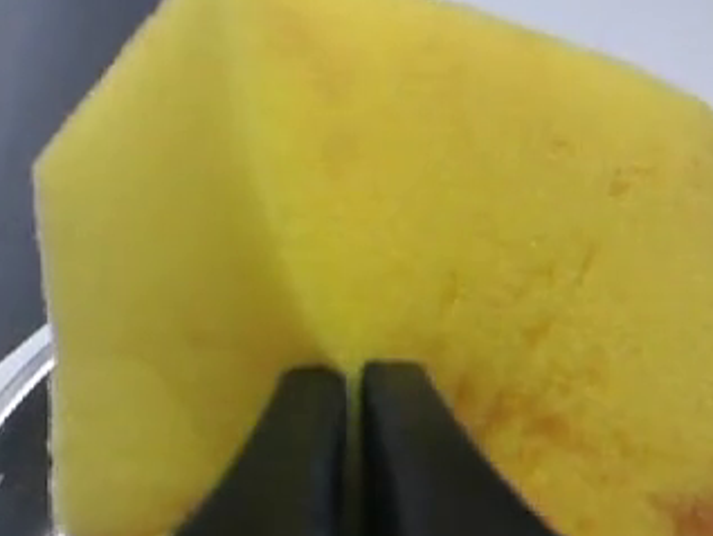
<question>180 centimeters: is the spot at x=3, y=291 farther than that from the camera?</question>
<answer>No</answer>
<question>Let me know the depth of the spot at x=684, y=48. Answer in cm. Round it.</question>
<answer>50 centimeters</answer>
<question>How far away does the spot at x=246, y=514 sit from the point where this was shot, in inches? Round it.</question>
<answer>3 inches</answer>
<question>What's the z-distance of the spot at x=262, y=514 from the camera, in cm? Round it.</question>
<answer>9 centimeters</answer>
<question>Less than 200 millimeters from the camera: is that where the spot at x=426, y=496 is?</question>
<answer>Yes</answer>
